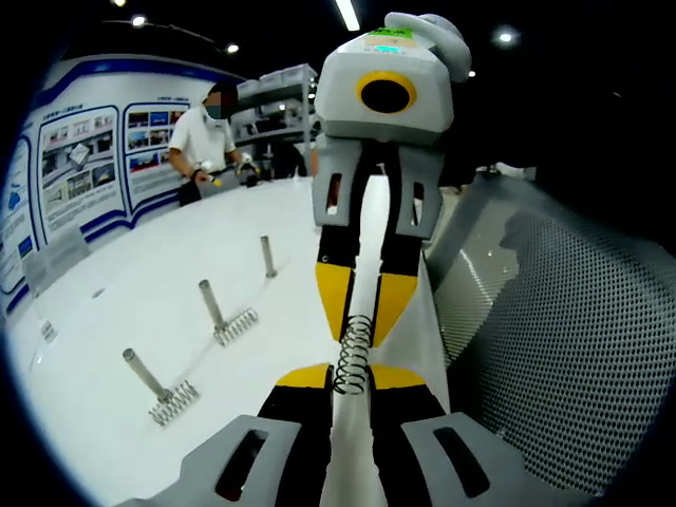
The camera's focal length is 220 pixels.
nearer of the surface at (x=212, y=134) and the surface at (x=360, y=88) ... The surface at (x=360, y=88).
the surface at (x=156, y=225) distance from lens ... 68.0 cm.
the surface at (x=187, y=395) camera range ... 12.9 cm.
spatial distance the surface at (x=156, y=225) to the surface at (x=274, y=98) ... 232.4 cm.
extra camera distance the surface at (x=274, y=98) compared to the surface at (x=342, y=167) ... 199.4 cm.
